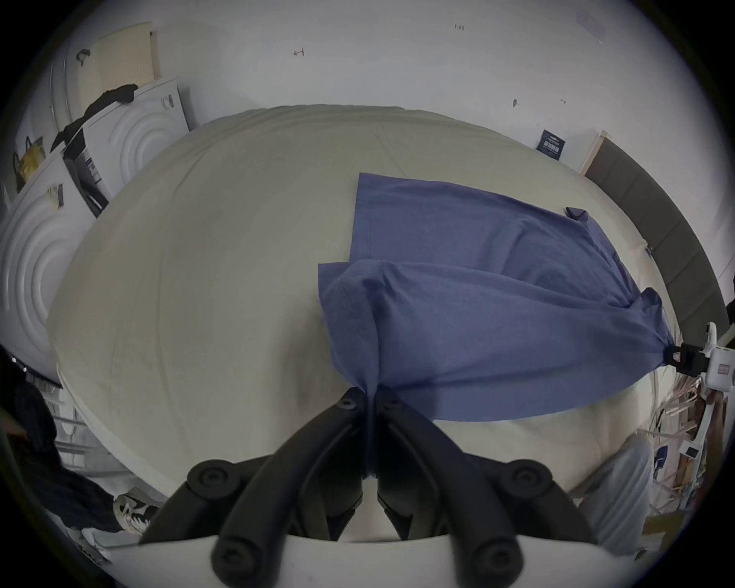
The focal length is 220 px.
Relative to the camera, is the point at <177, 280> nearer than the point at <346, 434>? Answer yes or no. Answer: no
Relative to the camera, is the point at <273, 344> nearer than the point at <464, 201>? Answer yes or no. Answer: yes
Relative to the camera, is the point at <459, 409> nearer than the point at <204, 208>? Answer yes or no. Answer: yes
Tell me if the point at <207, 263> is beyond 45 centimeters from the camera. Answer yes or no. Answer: no
